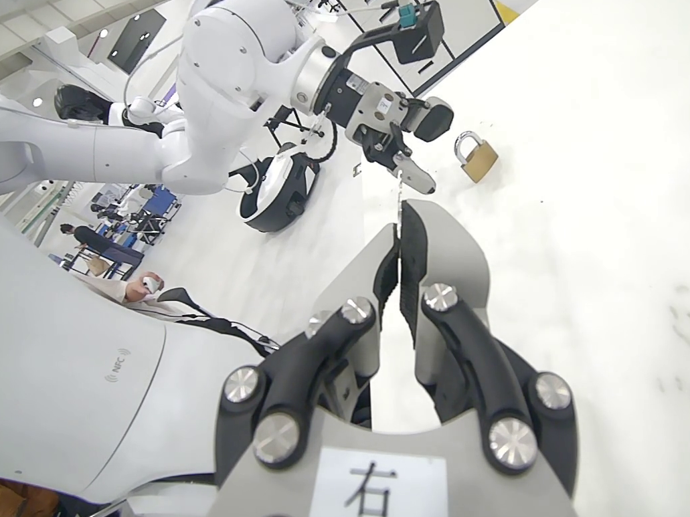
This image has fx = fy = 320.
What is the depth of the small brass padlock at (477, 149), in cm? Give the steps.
True span ≈ 4.1 cm
Endpoints: (461, 166), (486, 141)
Span in pixels = √((486 - 461)² + (166 - 141)²) = 35 px
Distance from the camera = focal length × true span / span in pixels = 320 × 4.1 / 35 = 37.5 cm
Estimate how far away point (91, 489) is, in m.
0.31
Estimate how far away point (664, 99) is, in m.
0.29
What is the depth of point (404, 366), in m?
0.34
